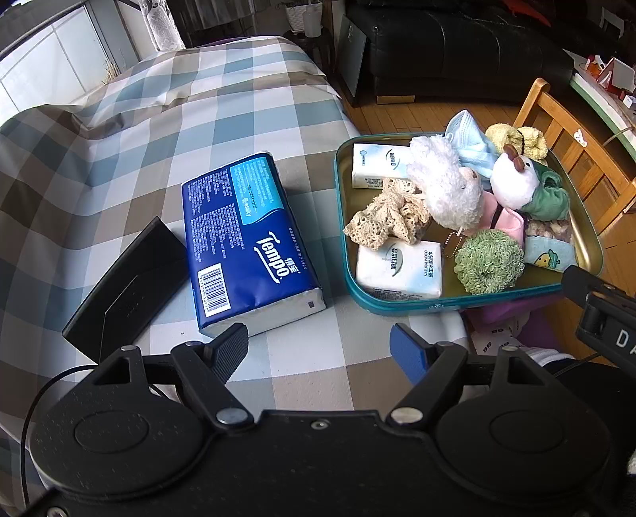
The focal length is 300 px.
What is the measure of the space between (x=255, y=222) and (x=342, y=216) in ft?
0.25

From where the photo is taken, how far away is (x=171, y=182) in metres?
0.34

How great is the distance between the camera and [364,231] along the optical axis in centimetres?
23.0

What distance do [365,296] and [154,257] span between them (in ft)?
0.63

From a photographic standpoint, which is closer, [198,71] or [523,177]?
[523,177]

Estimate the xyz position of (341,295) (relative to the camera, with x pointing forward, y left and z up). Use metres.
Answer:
(0.255, -0.017, -0.031)

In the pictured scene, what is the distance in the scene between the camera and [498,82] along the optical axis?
84.2 cm

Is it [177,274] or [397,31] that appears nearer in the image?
[177,274]

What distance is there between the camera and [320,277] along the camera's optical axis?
0.27 meters

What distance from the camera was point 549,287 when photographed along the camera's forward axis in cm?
20.9

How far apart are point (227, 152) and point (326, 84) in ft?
0.70

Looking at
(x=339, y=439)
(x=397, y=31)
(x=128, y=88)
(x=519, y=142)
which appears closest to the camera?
(x=339, y=439)

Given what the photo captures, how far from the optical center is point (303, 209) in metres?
0.30

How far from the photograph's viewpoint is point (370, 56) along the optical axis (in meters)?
0.80

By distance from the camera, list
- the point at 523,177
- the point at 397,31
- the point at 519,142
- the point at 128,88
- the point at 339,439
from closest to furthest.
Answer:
the point at 339,439
the point at 523,177
the point at 519,142
the point at 128,88
the point at 397,31

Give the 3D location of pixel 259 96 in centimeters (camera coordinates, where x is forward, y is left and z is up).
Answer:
(41.1, 9.7, 25.7)

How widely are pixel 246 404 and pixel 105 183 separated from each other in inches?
15.57

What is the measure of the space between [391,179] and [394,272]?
10.5 centimetres

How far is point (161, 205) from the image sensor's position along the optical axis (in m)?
0.33

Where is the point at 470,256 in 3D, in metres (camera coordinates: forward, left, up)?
(0.220, -0.121, 0.002)

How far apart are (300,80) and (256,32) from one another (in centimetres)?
51.7

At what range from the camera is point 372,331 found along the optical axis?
23.9cm

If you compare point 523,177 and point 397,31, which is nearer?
point 523,177
